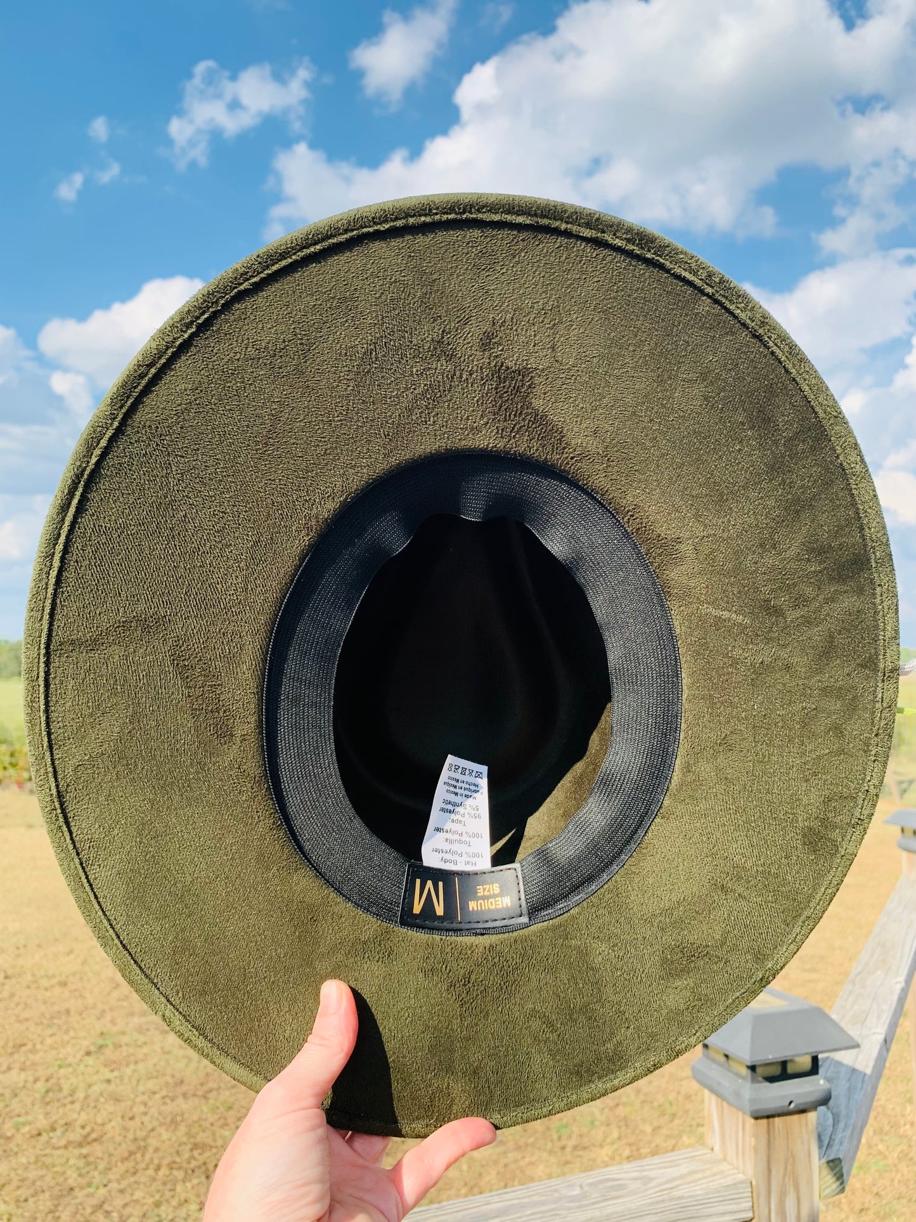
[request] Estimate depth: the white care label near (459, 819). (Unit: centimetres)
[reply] 51.9 centimetres or so.
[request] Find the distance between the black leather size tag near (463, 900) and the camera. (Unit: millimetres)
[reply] The camera is 464 millimetres from the black leather size tag near (463, 900).
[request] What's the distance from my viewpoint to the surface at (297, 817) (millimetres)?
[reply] Looks like 444 millimetres.
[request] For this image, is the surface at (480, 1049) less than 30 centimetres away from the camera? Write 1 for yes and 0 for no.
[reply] 0
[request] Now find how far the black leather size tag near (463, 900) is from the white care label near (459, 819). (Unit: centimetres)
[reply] My estimate is 6.0 centimetres.
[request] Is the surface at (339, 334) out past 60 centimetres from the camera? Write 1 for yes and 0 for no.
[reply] 0
